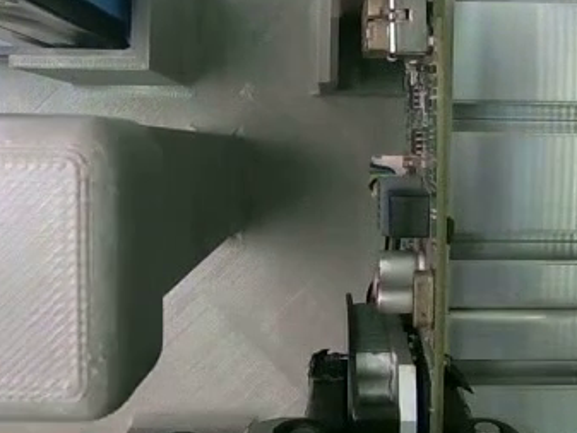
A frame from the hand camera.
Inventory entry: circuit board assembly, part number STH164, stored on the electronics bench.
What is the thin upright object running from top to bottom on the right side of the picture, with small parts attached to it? It is a circuit board seen edge-on.
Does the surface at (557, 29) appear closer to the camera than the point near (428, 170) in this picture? Nope.
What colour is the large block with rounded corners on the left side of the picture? The large rounded block is grey.
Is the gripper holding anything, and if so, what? Nothing that can be clearly seen.
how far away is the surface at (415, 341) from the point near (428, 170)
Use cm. Straight-line distance, the point near (428, 170) to the surface at (415, 341): 3.3 centimeters.
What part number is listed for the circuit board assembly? The part number listed is STH164.
